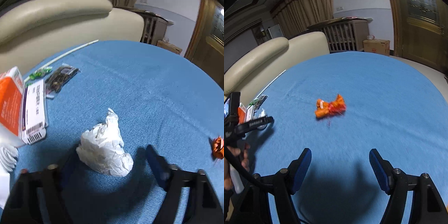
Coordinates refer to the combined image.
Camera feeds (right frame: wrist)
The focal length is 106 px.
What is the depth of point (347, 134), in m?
0.20
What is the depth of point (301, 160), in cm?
9.0
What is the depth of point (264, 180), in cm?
6.2
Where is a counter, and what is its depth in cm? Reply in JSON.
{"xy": [389, 103], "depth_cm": 23.0}
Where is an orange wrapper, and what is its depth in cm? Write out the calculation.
Position in the image: (330, 108)
Endpoints: (315, 110), (344, 102)
Apparent size = sqrt((344 - 315)^2 + (110 - 102)^2) = 30 px
Physical size: about 6.6 cm
Distance from the camera = focal length * physical size / apparent size = 106 * 6.6 / 30 = 23.3 cm
